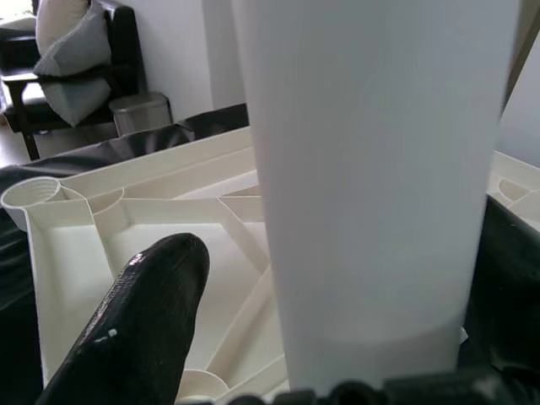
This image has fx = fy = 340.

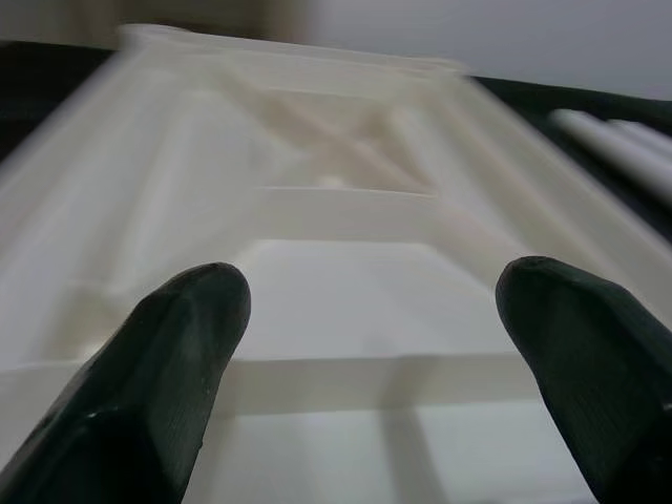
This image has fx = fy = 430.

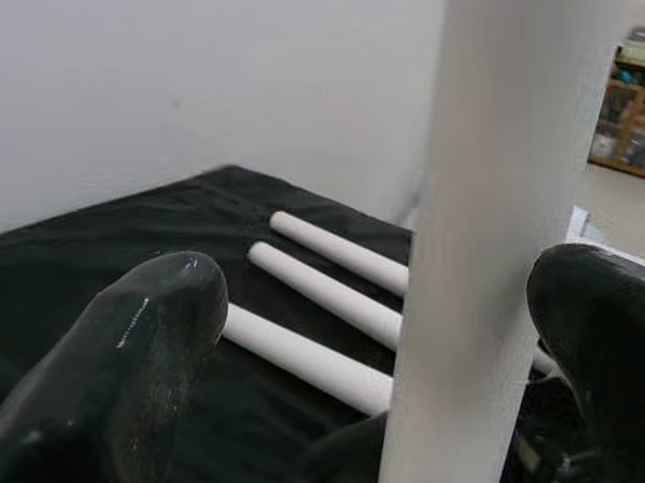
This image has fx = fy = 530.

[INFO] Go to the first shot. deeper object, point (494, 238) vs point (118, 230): Point (118, 230)
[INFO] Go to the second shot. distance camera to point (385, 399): 171 millimeters
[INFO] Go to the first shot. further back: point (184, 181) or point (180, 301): Point (184, 181)
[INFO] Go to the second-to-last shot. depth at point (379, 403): 170 millimeters
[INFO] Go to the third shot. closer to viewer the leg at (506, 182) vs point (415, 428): The leg at (506, 182)
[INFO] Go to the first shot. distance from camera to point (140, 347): 63 millimeters
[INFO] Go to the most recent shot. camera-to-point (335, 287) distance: 469 millimeters
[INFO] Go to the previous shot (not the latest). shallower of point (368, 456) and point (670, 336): Point (670, 336)
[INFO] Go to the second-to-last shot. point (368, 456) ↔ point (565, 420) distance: 90 millimeters
